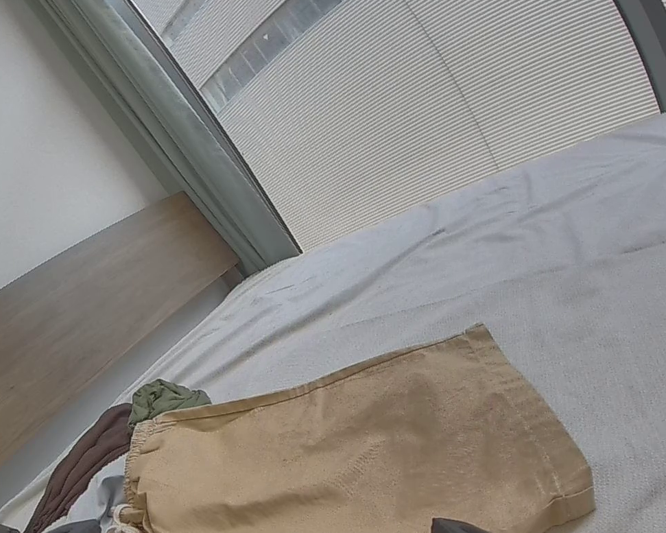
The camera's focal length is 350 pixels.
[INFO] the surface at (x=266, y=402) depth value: 42.9 cm
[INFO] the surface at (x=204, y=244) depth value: 139.0 cm
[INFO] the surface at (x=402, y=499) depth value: 21.7 cm
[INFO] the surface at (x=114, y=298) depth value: 101.7 cm
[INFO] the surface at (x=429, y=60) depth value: 102.6 cm
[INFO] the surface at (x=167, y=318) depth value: 113.2 cm
